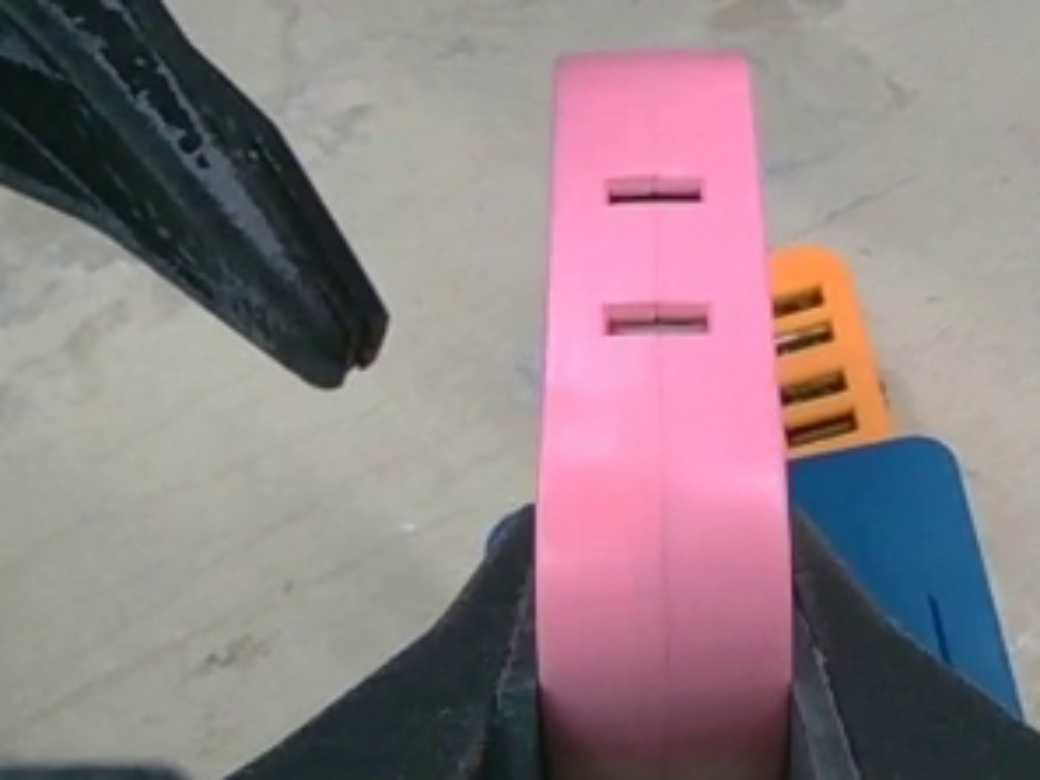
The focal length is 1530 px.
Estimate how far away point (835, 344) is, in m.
0.278
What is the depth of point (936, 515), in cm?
17.7
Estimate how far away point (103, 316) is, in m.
0.384
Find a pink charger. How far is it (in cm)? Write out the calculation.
Location: (667, 578)
Opposite edges: (541, 486), (782, 486)
Size in the image = 782 − 541 = 241 px
Actual size ≈ 1.6 cm
Distance from the camera = focal length × actual size / size in the image = 1530 × 1.6 / 241 = 10.2 cm
